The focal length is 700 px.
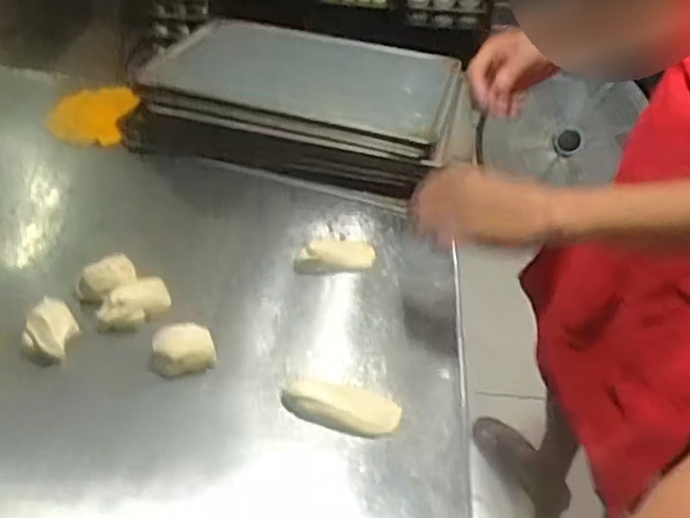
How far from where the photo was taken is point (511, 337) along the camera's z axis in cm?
159.3

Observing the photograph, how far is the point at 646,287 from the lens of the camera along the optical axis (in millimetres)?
814

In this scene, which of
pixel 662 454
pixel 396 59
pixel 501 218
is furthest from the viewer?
pixel 396 59

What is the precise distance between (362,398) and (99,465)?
35.8cm

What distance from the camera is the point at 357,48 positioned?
1199mm

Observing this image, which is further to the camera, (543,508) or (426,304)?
(543,508)

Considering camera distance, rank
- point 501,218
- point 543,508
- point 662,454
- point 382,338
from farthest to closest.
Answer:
1. point 543,508
2. point 662,454
3. point 382,338
4. point 501,218

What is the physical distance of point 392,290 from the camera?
855 millimetres

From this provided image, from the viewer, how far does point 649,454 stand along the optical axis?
2.922 feet

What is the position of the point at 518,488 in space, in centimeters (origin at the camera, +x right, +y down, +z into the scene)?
(37.9, 50.3, 155.5)

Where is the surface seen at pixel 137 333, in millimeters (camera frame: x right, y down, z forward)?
(-234, 85, 784)

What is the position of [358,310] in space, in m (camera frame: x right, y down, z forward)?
(0.016, 0.061, 0.833)

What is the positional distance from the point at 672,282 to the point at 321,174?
0.486 metres

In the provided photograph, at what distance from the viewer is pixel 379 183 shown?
3.322 feet

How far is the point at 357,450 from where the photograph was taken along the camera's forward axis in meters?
0.669

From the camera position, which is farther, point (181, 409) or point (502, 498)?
point (502, 498)

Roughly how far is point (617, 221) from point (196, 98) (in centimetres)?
63.7

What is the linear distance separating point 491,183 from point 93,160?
60.9 cm

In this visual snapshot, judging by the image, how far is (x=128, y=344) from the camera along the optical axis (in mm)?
782

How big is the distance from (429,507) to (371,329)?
23.1 centimetres

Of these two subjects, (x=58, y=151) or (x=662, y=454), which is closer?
(x=662, y=454)

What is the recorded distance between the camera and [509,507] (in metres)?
1.545

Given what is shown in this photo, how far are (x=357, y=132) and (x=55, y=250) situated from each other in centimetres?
43.2
